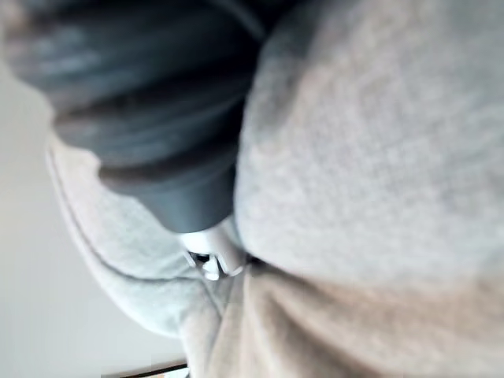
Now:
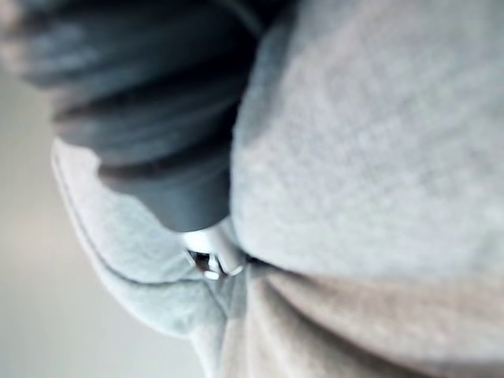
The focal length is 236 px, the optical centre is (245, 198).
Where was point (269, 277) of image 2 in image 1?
moved
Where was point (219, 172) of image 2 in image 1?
on the gripper
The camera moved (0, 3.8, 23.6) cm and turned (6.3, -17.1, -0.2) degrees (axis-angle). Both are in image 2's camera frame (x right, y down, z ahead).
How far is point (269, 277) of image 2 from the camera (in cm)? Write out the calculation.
Match in image 1: it moved, so can't triangulate
Depth by eye ~ 7.5 cm
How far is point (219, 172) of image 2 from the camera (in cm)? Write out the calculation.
Match in image 1: it moves with the camera, so can't triangulate
Depth by eye ~ 6.6 cm
